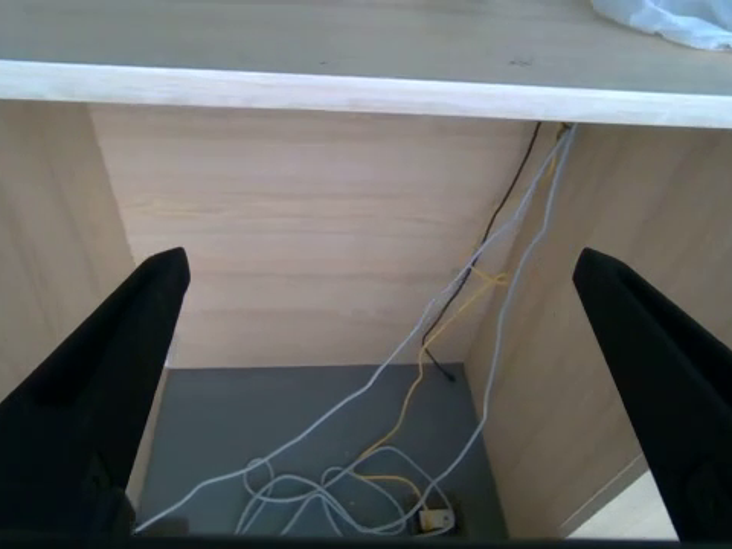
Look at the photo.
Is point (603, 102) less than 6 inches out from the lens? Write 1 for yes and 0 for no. 0
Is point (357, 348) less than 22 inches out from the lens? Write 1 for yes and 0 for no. 0
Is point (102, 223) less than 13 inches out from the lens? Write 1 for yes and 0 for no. 0
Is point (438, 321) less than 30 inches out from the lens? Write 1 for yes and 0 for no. 0
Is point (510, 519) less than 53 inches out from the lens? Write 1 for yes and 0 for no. 1
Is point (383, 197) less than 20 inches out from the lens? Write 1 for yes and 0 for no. 0
